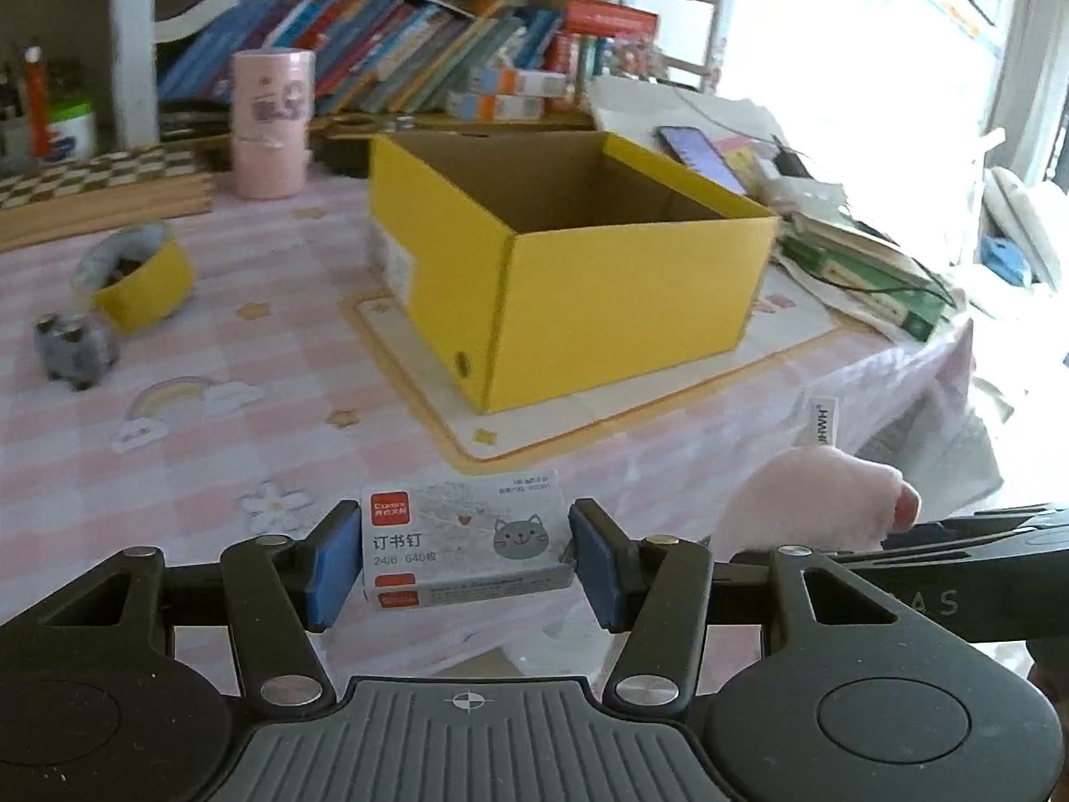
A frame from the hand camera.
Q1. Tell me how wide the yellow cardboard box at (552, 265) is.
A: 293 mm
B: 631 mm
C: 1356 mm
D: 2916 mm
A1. A

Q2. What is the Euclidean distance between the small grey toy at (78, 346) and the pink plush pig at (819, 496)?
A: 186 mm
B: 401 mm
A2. B

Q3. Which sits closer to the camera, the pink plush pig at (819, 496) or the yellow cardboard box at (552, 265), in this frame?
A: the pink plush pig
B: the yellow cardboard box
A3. A

